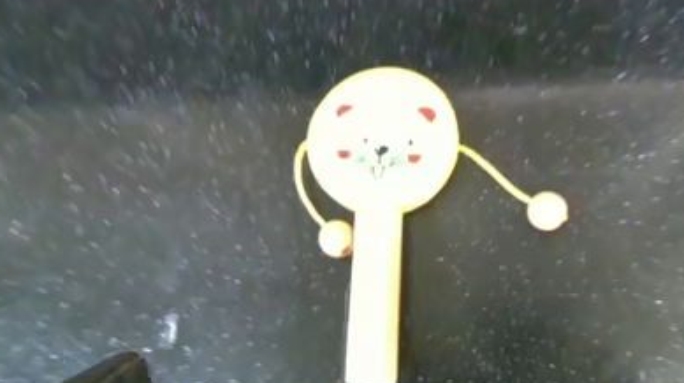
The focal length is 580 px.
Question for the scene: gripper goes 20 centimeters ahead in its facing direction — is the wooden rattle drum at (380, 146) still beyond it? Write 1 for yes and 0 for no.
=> 0
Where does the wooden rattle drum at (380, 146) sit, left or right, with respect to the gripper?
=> Left, no doubt.
